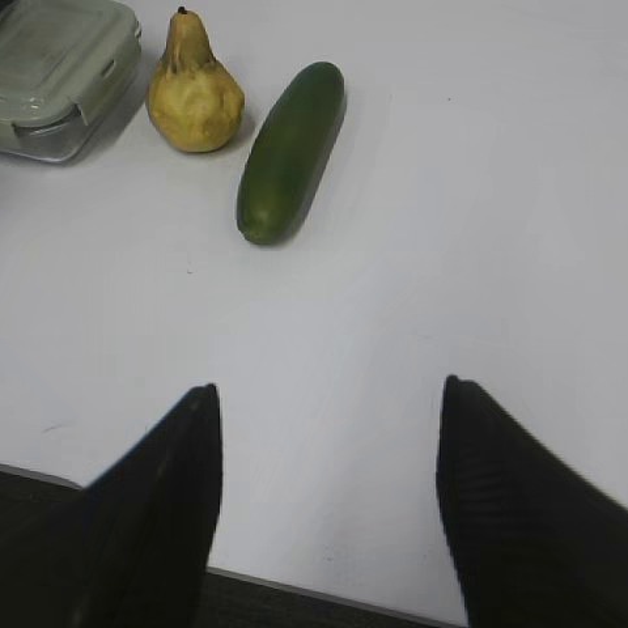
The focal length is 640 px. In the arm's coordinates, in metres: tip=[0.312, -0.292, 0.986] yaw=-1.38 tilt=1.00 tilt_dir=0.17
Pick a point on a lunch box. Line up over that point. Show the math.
Lunch box: at (37, 72)
Going straight down, the gripper lands at: (307, 598)
Error right in the picture ≈ -0.185 m
Error up in the picture ≈ 0.319 m
Picture right, in the arm's axes = (cos(yaw), sin(yaw)) = (cos(-1.38), sin(-1.38)) = (0.190, -0.982)
Picture up, in the arm's axes = (-sin(yaw), cos(yaw)) = (0.982, 0.190)
Move = error right · picture right + error up · picture up = -0.185 · (0.190, -0.982) + 0.319 · (0.982, 0.190) = (0.278, 0.242) m
New position = tip + move = (0.312, -0.292) + (0.278, 0.242) = (0.590, -0.050) m
Length of the move = √(0.278² + 0.242²) = 0.369 m
Lined up to begin with (within 0.02 m)? 0.369 ≥ 0.02, so no
